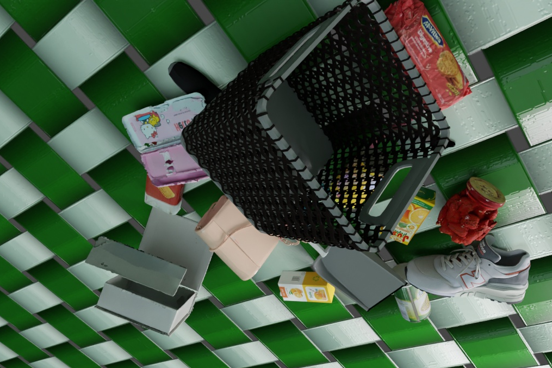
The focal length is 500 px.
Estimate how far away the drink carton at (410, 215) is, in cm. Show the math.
Edges: (431, 189), (398, 242)
Real size ~ 11.7 cm
Apparent size = sqrt((431 - 398)**2 + (242 - 189)**2) = 62 px
Distance = focal length * real size / apparent size = 500 * 11.7 / 62 = 94.4 cm
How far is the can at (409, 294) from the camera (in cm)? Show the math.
Edges: (398, 264), (420, 322)
Real size ~ 13.0 cm
Apparent size = sqrt((420 - 398)**2 + (322 - 264)**2) = 62 px
Distance = focal length * real size / apparent size = 500 * 13.0 / 62 = 104.8 cm
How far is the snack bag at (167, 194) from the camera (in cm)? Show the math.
Edges: (144, 189), (182, 199)
Real size ~ 7.8 cm
Apparent size = sqrt((182 - 144)**2 + (199 - 189)**2) = 39 px
Distance = focal length * real size / apparent size = 500 * 7.8 / 39 = 100.0 cm
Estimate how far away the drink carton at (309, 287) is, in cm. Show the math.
Edges: (278, 285), (335, 288)
Real size ~ 13.0 cm
Apparent size = sqrt((335 - 278)**2 + (288 - 285)**2) = 57 px
Distance = focal length * real size / apparent size = 500 * 13.0 / 57 = 114.0 cm
